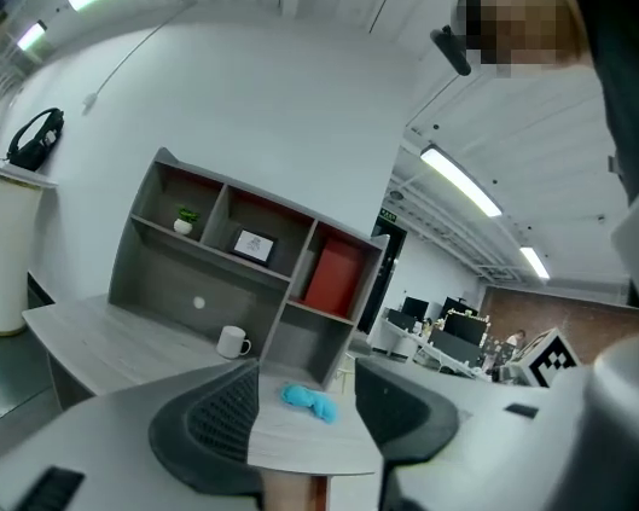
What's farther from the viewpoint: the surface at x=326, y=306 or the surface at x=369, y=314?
Of the two, the surface at x=326, y=306 and the surface at x=369, y=314, the farther is the surface at x=369, y=314.
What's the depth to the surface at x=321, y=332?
The estimated depth of the surface at x=321, y=332 from the camera is 0.703 m.
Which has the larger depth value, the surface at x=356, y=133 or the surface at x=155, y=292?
Between the surface at x=155, y=292 and the surface at x=356, y=133, the one that lies farther from the camera is the surface at x=356, y=133.
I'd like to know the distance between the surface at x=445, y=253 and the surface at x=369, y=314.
A string stretched from the surface at x=445, y=253 to the surface at x=369, y=314 would measure 2.396 m.
